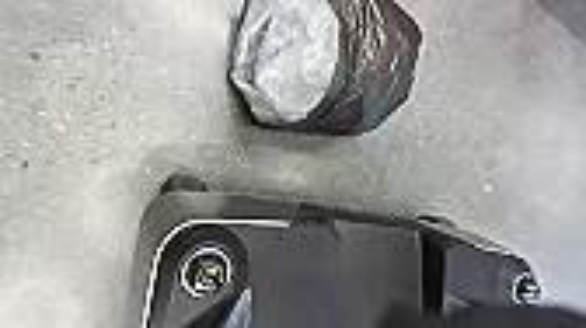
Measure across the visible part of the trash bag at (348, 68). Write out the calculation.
True size ≈ 32.9 cm
Endpoints: (231, 68), (413, 68)
Size in pixels = 413 - 231 = 182 px
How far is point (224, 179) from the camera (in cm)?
64.1
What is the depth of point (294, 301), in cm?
39.7
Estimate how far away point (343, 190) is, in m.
0.749
